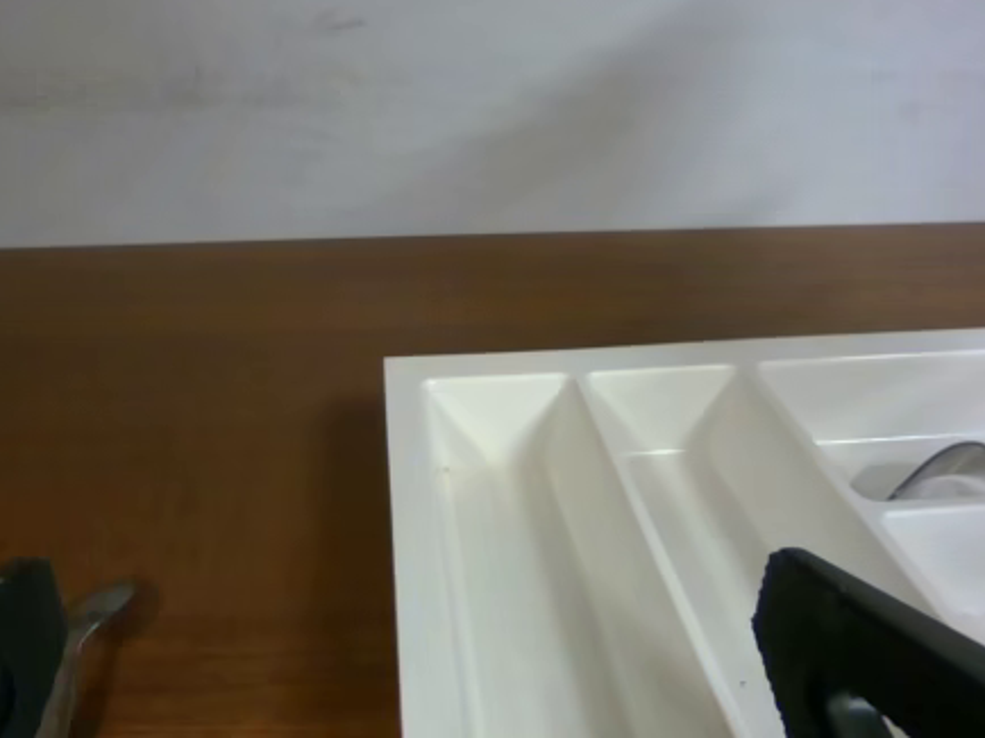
Estimate depth: the spoon at [970, 457]. [inches] Answer in JSON.
Answer: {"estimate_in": 14}
Sideways, where's the spoon at [970, 457] compared to the fingertips? [inches] Answer in JSON. Positive means left.
Answer: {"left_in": -11}
